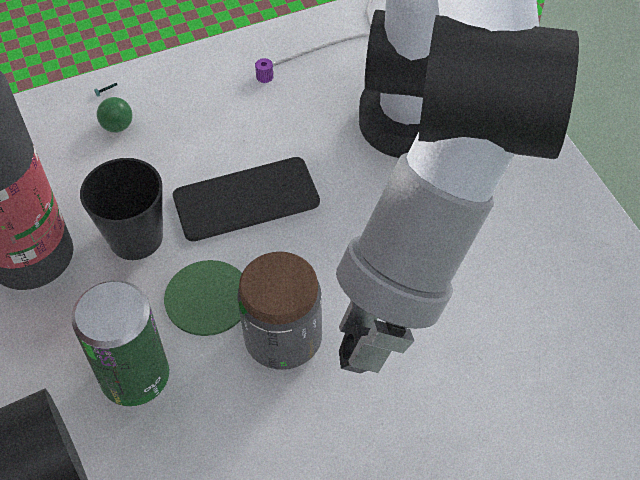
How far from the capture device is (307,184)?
1.000 meters

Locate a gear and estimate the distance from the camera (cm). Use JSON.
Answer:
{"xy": [264, 70], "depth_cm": 108.3}

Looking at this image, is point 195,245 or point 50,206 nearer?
point 50,206

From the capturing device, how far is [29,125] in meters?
1.065

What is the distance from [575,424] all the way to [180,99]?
570 millimetres

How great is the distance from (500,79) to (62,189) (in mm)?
587

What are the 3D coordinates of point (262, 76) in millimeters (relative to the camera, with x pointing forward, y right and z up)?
(1090, -68, 192)

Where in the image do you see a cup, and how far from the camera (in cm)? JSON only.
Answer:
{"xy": [126, 199], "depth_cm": 96.4}

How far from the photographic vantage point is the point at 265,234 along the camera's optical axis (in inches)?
38.32

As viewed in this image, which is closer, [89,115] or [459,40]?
[459,40]

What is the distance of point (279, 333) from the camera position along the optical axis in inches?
32.23

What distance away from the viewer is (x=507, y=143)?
0.602m

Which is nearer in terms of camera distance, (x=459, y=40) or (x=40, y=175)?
(x=459, y=40)

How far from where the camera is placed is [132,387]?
82.8 centimetres

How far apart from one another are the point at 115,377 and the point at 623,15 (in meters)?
0.798

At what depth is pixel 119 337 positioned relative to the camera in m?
0.766

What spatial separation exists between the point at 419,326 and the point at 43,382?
1.322 ft

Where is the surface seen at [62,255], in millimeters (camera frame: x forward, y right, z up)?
(936, -260, -16)

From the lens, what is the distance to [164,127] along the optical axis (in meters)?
1.061
